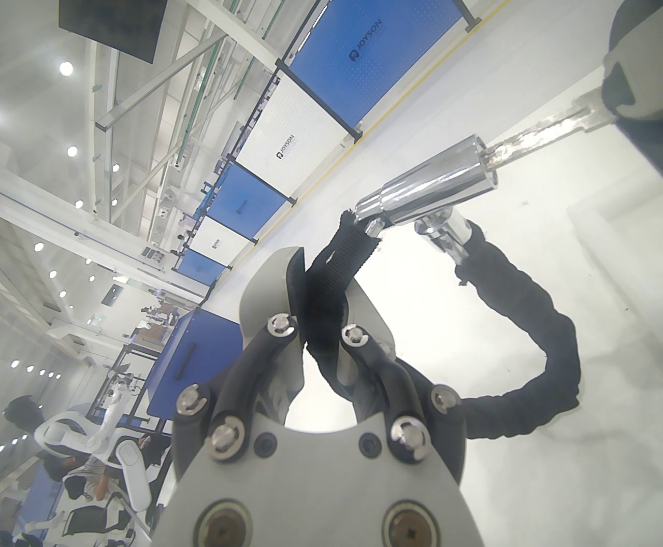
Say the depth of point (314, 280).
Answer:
Point (314, 280) sits about 0.12 m away.
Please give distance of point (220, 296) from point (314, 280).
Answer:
roughly 5.57 m
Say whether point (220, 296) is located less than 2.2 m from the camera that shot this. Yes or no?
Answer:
no
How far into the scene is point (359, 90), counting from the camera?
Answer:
I'd estimate 2.65 m.
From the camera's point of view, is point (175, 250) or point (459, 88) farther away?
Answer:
Point (175, 250) is the farther one.
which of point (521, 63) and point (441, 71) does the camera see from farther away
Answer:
It would be point (441, 71).
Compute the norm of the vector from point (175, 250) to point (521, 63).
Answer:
About 6.47 m.
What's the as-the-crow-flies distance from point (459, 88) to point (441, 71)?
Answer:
Somewhere around 0.56 m.
